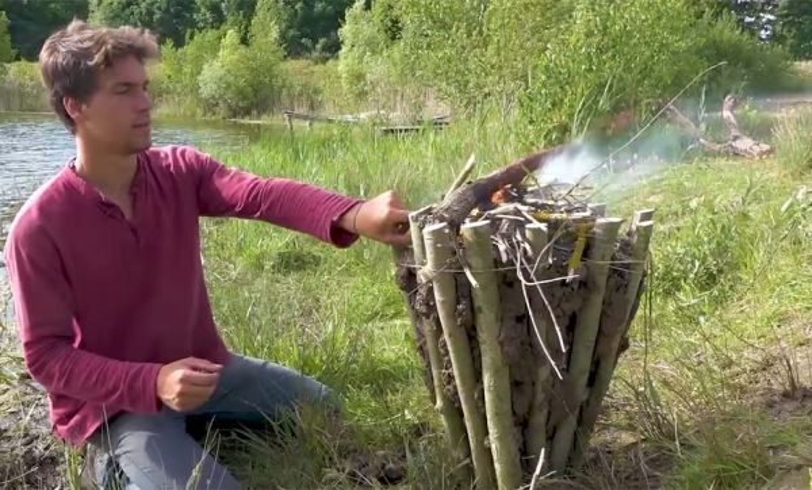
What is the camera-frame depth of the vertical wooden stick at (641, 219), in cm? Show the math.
Edges: (629, 228), (655, 211)
Actual size across the view ~ 7.9 cm
Size in the image = sqrt((655 - 629)**2 + (228 - 211)**2) = 31 px
Focal length ~ 950 px
Depth = focal length * actual size / size in the image = 950 * 7.9 / 31 = 242.1 cm
